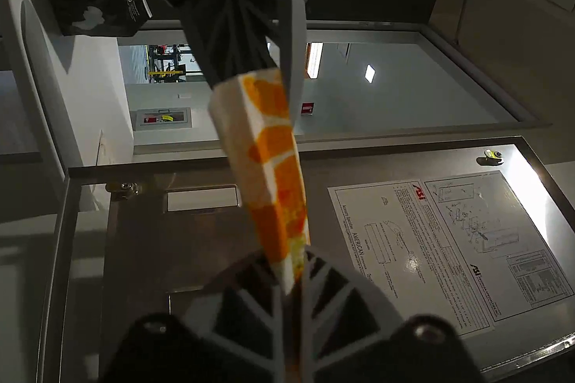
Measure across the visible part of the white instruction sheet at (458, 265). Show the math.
Real size ~ 19.6 cm
Edges: (426, 181), (483, 329)
Apparent size = sqrt((483 - 426)**2 + (329 - 181)**2) = 159 px
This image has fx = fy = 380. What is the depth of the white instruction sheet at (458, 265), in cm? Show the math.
Distance = focal length * real size / apparent size = 380 * 19.6 / 159 = 46.8 cm
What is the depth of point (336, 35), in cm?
194.2
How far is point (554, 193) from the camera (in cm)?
52.9
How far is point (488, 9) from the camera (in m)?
1.836
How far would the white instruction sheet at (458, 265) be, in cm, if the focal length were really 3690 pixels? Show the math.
Distance = focal length * real size / apparent size = 3690 * 19.6 / 159 = 454.9 cm
